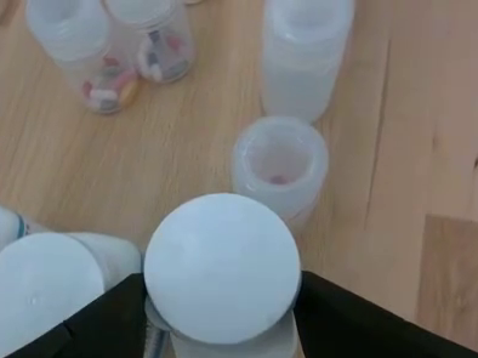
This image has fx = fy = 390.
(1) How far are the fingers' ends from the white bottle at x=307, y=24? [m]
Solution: 0.106 meters
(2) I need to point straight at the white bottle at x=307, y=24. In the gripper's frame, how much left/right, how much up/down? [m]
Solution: 0.036 meters to the right, 0.075 meters up
